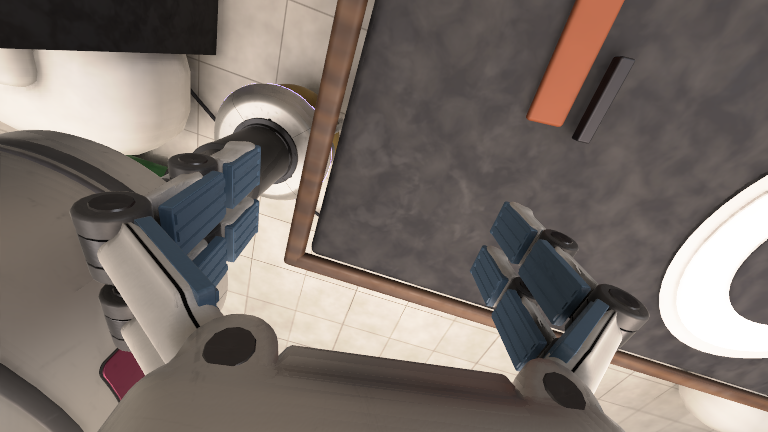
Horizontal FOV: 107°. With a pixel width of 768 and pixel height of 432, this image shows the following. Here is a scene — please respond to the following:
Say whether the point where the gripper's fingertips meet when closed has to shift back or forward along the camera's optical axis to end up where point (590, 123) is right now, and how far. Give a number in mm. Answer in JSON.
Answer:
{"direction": "forward", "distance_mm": 212}

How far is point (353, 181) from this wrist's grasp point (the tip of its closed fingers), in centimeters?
31.4

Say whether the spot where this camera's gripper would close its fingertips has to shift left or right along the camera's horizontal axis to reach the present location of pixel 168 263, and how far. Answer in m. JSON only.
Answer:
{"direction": "left", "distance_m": 0.043}

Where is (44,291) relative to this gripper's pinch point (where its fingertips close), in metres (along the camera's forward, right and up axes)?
(0.063, -0.250, -0.056)

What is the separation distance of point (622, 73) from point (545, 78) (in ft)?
0.262

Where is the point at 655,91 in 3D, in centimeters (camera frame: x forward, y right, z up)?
(36.5, 34.8, 16.0)

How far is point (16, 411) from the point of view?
0.604 feet

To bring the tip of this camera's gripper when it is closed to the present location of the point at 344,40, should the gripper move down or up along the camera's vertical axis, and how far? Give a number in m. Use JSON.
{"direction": "up", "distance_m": 0.216}

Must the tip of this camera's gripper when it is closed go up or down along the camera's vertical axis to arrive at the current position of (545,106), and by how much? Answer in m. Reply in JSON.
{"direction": "up", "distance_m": 0.143}

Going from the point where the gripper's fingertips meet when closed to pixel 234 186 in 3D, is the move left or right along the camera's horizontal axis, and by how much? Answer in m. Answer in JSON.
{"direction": "left", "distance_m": 0.055}

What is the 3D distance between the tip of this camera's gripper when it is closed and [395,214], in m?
0.329

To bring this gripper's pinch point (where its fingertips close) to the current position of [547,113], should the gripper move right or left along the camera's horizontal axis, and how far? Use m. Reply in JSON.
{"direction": "right", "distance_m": 0.218}

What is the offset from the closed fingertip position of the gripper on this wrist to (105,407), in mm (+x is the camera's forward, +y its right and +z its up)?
(88, -229, -160)

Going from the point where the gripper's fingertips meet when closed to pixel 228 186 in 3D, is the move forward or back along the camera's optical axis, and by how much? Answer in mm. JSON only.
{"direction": "back", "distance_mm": 40}

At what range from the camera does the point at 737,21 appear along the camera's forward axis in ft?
1.070

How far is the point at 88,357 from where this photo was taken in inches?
8.85

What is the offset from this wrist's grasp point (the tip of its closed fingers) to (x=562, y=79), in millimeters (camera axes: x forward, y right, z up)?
(207, 226, 170)

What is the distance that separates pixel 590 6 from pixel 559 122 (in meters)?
0.126

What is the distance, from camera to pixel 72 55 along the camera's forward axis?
2.394 ft

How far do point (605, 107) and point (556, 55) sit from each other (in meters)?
0.088
